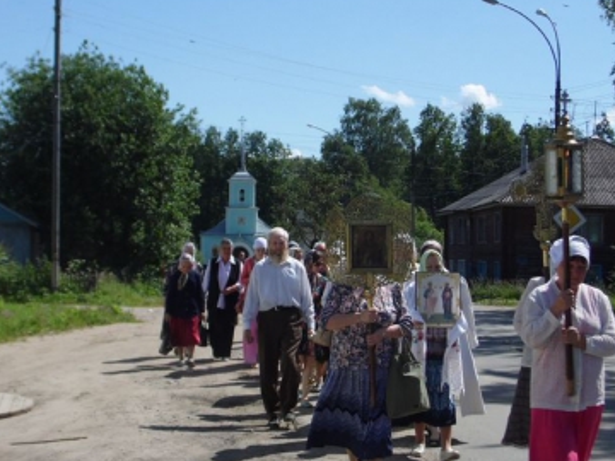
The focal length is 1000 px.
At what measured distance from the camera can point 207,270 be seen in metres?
16.1

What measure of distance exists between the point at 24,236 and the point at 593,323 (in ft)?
134

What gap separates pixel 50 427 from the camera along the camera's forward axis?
10.7 metres

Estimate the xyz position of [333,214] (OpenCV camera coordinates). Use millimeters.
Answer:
(196, -121, 7484)

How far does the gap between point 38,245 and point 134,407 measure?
35065 mm

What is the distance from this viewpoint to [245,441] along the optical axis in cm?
961

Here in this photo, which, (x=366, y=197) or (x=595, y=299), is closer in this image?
(x=595, y=299)

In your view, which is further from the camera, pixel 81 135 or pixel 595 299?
pixel 81 135

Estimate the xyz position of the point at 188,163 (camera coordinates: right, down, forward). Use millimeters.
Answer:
(-5410, -3074, 45611)

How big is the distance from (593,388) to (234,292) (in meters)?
9.91

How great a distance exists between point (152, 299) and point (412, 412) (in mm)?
33020

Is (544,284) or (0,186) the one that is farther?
(0,186)

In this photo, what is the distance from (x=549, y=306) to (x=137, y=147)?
126ft

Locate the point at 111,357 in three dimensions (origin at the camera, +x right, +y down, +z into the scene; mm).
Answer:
(-3497, 2274, 17881)

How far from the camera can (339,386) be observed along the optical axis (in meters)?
7.22

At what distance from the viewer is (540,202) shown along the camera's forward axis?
8.56 metres

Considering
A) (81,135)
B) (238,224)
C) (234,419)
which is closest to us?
(234,419)

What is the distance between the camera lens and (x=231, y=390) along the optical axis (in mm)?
13302

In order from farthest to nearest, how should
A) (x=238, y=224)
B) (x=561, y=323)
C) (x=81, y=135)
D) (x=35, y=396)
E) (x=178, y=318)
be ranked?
(x=238, y=224) > (x=81, y=135) > (x=178, y=318) > (x=35, y=396) > (x=561, y=323)

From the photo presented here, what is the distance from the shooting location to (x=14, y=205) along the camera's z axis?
44.4 metres

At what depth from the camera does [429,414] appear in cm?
829

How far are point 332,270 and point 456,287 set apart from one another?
4.72 feet

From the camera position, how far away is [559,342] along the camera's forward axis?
19.4 feet
